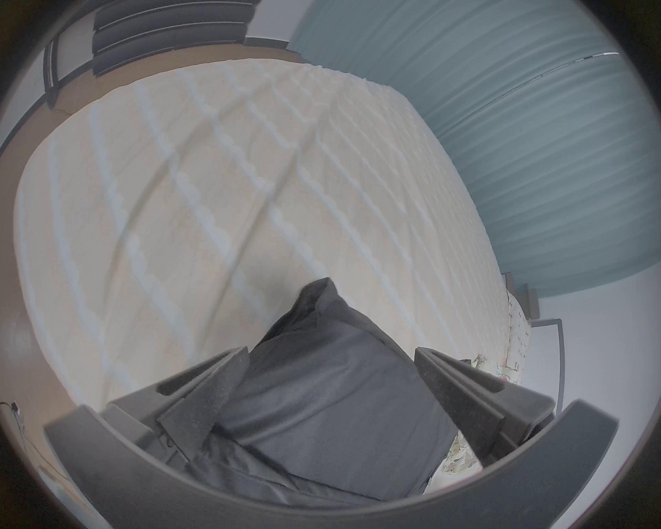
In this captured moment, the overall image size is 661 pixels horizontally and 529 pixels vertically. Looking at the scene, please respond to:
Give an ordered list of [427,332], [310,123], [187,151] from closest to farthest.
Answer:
[187,151] → [310,123] → [427,332]

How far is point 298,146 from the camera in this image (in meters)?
0.231

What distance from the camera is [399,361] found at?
0.241 meters

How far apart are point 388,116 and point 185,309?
704 millimetres

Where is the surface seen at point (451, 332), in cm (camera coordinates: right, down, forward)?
(29.3, 16.2, 35.9)

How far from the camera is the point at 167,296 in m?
0.122

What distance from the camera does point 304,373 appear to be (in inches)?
6.49

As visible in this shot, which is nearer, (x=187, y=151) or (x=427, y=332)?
(x=187, y=151)

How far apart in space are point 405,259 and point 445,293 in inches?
6.65

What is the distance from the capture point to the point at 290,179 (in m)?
0.215

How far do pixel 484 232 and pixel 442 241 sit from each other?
762 mm

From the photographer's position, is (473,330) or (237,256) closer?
(237,256)

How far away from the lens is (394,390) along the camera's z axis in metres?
0.220

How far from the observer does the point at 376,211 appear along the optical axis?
11.44 inches

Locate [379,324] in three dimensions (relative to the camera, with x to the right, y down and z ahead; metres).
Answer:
(0.072, 0.086, 0.242)

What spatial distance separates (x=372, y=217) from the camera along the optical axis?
281 mm

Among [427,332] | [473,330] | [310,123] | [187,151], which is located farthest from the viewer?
[473,330]

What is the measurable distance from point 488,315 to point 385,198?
0.721 m

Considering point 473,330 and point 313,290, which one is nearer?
point 313,290

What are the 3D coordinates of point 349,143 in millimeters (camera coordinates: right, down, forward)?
(40, -232, 301)

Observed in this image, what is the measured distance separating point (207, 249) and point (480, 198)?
1.574 meters

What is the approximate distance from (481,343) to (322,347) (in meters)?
0.671

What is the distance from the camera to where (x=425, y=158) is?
0.521 metres
